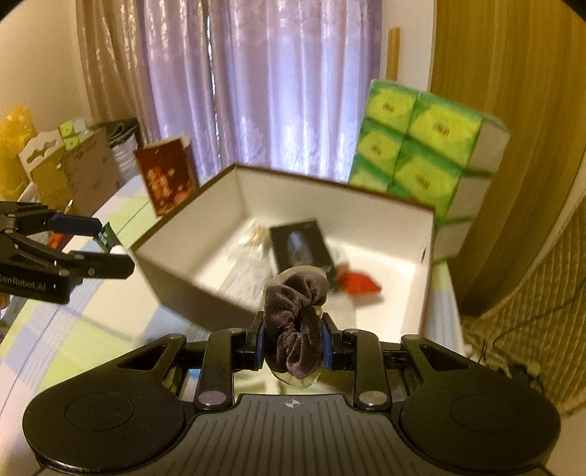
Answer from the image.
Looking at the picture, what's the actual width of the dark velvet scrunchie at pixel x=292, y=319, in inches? 1.0 in
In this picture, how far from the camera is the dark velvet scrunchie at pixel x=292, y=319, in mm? 121 mm
